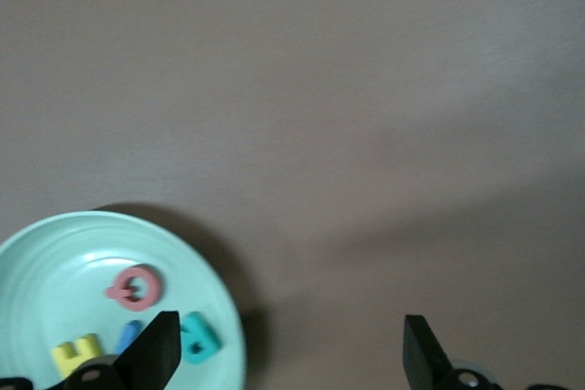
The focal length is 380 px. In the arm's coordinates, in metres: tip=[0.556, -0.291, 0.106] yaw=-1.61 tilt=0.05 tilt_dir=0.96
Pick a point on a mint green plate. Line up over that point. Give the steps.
Mint green plate: at (60, 264)
Where the gripper would land: (309, 266)
Error right in the picture: about -0.184 m
Error up in the picture: about 0.004 m
Picture right, in the arm's axes = (cos(yaw), sin(yaw)) = (cos(-1.61), sin(-1.61)) = (-0.039, -0.999)
Picture up, in the arm's axes = (-sin(yaw), cos(yaw)) = (0.999, -0.039)
Move = error right * picture right + error up * picture up = -0.184 * (-0.039, -0.999) + 0.004 * (0.999, -0.039) = (0.011, 0.184) m
New position = tip + move = (0.556, -0.291) + (0.011, 0.184) = (0.567, -0.107) m
Length of the move = sqrt(0.011^2 + 0.184^2) = 0.184 m
Lined up already (within 0.02 m)? 0.184 >= 0.02, so no
